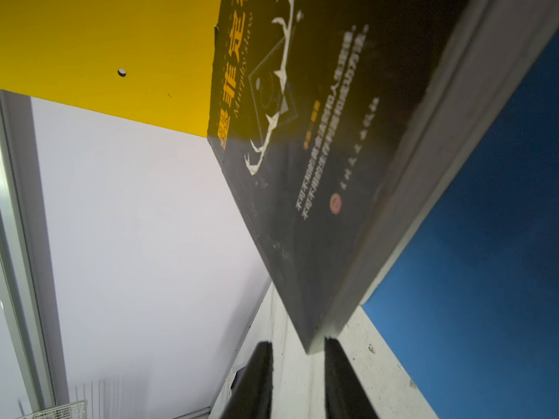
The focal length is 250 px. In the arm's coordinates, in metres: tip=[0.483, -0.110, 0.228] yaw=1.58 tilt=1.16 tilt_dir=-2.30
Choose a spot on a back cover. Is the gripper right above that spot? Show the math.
Back cover: pixel (325, 60)
Spot straight below the gripper: (401, 329)
Gap right in the picture ≈ 0.033 m (measured in the arm's xy plane; from this camera angle, the point appears left of the landing spot)
Gap up in the picture ≈ 0.091 m
Picture right, in the arm's axes = (cos(yaw), sin(yaw)) = (cos(1.58), sin(1.58)) = (-0.009, 1.000)
Picture up, in the arm's axes = (-sin(yaw), cos(yaw)) = (-1.000, -0.009)
Move = gap right × picture right + gap up × picture up = 0.033 × (-0.009, 1.000) + 0.091 × (-1.000, -0.009) = (-0.091, 0.032) m
New position = tip + move = (0.483, -0.110) + (-0.091, 0.032) = (0.392, -0.078) m
Length of the move = √((-0.091)² + 0.032²) = 0.096 m
Lined up (within 0.02 m)? 0.096 ≥ 0.02, so no
